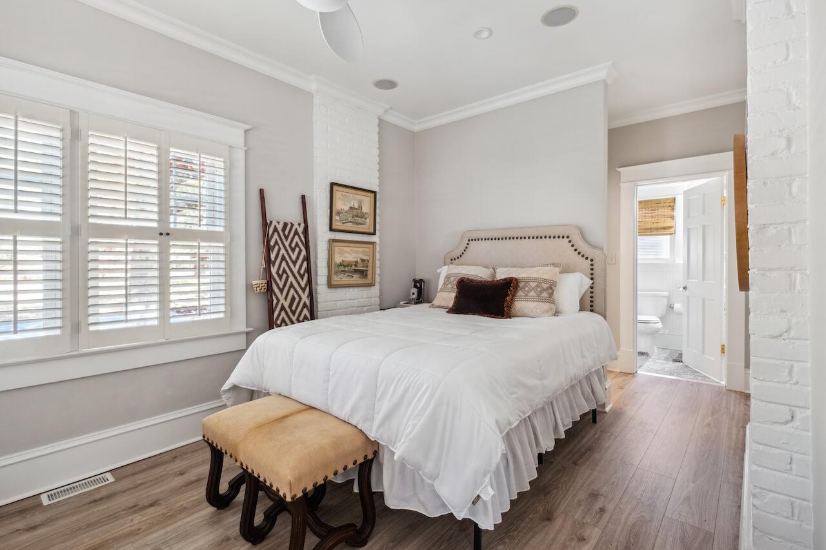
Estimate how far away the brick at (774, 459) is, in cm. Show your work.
Edges: (751, 453), (792, 463)
Actual size ≈ 14.2 cm
Size in pixels = sqrt((792 - 751)^2 + (463 - 453)^2) = 42 px
Focal length ≈ 370 px
Depth = focal length * actual size / size in pixels = 370 * 14.2 / 42 = 125.1 cm
